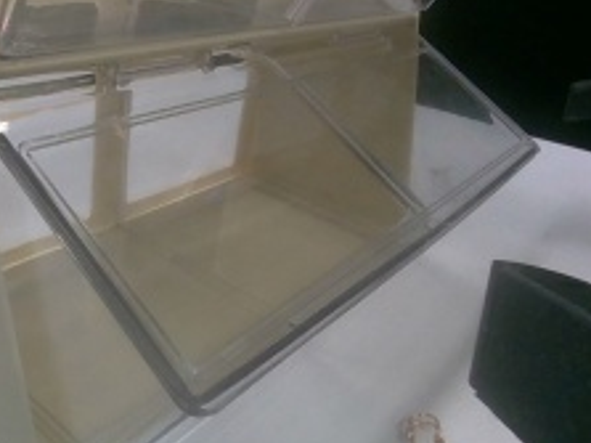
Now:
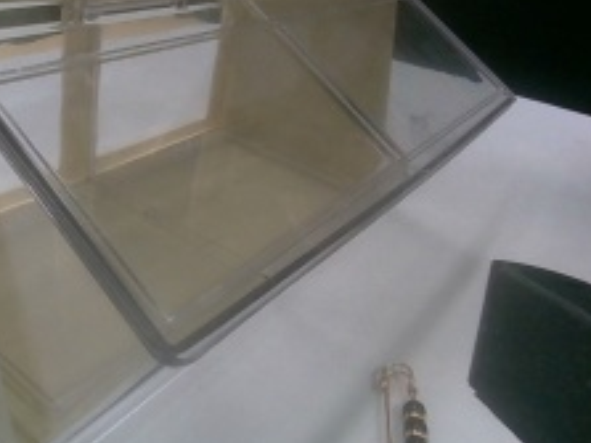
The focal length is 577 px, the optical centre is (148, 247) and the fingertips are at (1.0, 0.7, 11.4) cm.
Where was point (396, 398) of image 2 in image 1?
out of view
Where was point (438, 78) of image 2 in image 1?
[460, 130]
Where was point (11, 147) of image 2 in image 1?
[45, 202]
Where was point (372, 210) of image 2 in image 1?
[397, 260]
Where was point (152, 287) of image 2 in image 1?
[176, 337]
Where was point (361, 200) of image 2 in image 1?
[385, 250]
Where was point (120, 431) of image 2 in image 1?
out of view
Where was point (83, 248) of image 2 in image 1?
[111, 298]
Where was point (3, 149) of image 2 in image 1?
[37, 205]
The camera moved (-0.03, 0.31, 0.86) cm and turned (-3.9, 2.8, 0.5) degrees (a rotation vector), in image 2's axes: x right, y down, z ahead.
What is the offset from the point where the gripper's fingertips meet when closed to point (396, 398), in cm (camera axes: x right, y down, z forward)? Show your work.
In image 1: out of view, so can't triangulate
Depth by eye ≈ 21.8 cm
Right of the camera = (x − centre x) × depth / focal length = (396 − 148) × 21.8 / 577 = 9.4 cm
Down from the camera = (y − centre y) × depth / focal length = (398 − 247) × 21.8 / 577 = 5.7 cm
From the fingertips = (right, down, depth) − fingertips = (9.4, 5.7, 21.8) − (1.0, 0.7, 11.4) = (8.4, 5.0, 10.4) cm
Between the fingers? no
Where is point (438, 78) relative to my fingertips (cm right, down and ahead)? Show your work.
In image 1: (460, 130)
Lens distortion: small, but the parallax is too slight for a reliable depth
Depth by eye ≈ 26.2 cm
Right of the camera = (x − centre x) × depth / focal length = (438 − 148) × 26.2 / 577 = 13.2 cm
Down from the camera = (y − centre y) × depth / focal length = (78 − 247) × 26.2 / 577 = -7.7 cm
From the fingertips = (right, down, depth) − fingertips = (13.2, -7.7, 26.2) − (1.0, 0.7, 11.4) = (12.2, -8.4, 14.8) cm
Between the fingers? no
